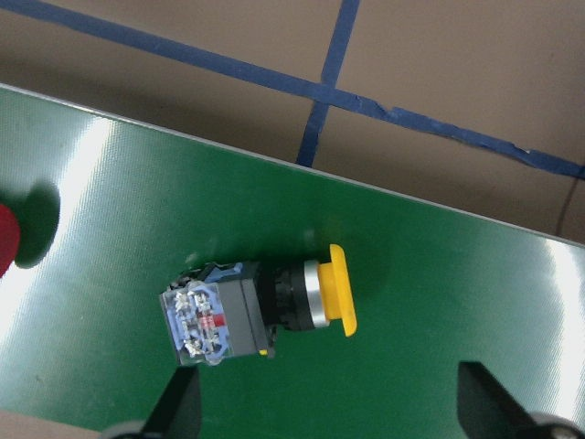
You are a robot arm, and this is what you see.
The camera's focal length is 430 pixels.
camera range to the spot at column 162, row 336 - 0.20 metres.
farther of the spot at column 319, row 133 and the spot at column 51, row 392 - The spot at column 319, row 133.
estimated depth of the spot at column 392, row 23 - 0.24 metres.
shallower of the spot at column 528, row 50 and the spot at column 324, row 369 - The spot at column 324, row 369.
